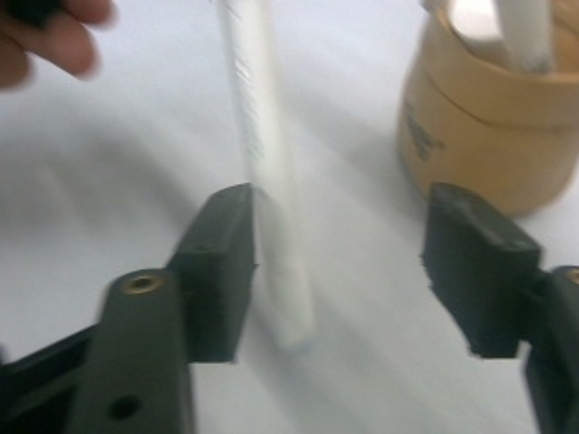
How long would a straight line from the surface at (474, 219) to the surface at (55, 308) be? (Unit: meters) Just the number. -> 0.164
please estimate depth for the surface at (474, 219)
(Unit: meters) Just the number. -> 0.085
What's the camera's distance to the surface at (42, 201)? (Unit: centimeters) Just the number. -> 20.4
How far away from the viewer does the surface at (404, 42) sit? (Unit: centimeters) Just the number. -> 26.8
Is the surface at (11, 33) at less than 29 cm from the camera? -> yep
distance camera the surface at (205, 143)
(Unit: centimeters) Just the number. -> 22.1
